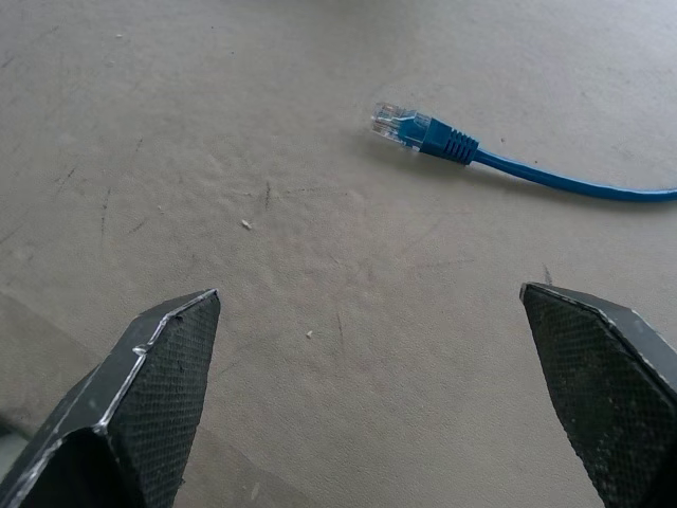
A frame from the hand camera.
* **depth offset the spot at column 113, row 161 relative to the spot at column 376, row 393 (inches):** 1
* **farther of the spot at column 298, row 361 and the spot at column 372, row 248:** spot at column 372, row 248
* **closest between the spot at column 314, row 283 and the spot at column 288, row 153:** spot at column 314, row 283
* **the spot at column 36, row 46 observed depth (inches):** 7
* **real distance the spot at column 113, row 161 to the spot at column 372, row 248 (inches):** 4
